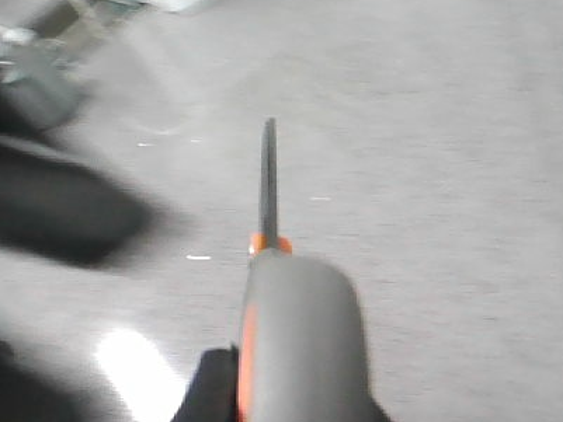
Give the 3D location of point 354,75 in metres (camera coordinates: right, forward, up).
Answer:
(0.070, 0.662, 0.131)

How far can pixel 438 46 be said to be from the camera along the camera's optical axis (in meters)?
0.620

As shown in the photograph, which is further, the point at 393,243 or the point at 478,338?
the point at 393,243

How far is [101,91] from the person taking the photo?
1.000 meters

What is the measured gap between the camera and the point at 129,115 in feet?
2.905

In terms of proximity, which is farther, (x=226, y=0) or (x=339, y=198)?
(x=226, y=0)

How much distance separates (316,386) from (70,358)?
554mm

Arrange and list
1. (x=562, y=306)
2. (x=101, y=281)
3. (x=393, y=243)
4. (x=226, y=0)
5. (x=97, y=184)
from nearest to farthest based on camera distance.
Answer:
1. (x=97, y=184)
2. (x=562, y=306)
3. (x=393, y=243)
4. (x=101, y=281)
5. (x=226, y=0)

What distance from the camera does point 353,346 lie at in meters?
0.072

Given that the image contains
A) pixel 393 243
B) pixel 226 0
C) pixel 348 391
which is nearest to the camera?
pixel 348 391

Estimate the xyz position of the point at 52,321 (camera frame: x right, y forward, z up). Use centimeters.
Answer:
(-21.2, 63.8, -10.3)

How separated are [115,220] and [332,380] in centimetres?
7.3

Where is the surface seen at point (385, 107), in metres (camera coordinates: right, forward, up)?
(0.090, 0.598, 0.090)

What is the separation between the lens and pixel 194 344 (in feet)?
1.682

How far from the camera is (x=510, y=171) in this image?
0.471 metres

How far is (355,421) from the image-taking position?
68 mm

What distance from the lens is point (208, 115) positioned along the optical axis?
30.19 inches

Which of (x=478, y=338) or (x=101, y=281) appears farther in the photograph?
(x=101, y=281)

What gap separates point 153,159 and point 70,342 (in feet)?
0.792

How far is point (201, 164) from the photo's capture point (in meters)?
0.695

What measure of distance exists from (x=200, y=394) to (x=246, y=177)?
542 mm

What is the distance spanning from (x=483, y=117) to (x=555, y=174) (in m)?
0.092

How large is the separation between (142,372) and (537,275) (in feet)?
0.959
